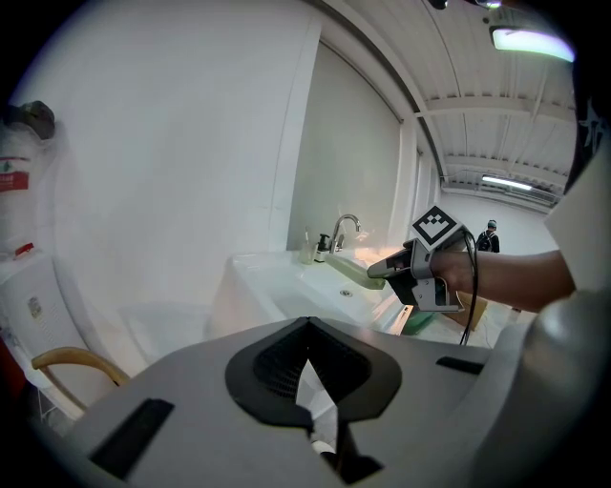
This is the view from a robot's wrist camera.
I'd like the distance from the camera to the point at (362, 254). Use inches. 41
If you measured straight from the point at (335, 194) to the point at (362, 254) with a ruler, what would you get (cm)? 49
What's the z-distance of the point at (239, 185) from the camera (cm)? 49
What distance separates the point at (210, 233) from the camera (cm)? 47
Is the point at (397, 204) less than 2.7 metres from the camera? Yep.
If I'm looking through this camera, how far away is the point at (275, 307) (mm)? 315
